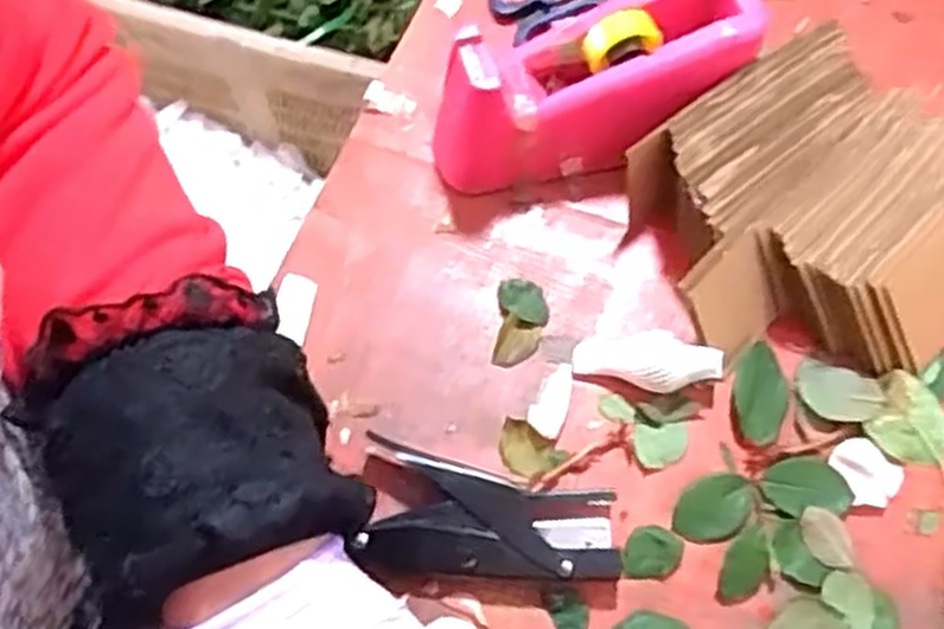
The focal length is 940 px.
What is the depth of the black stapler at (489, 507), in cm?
51.5
